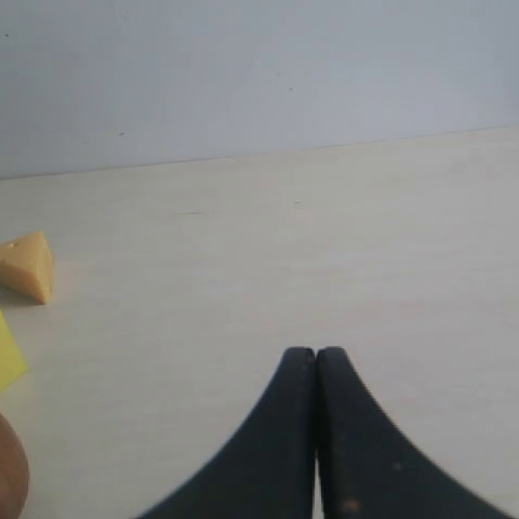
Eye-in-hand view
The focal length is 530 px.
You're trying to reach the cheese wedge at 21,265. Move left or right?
left

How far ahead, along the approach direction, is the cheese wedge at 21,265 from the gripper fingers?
284 millimeters

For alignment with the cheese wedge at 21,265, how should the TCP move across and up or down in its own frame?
222 millimeters to the left, 91 millimeters down

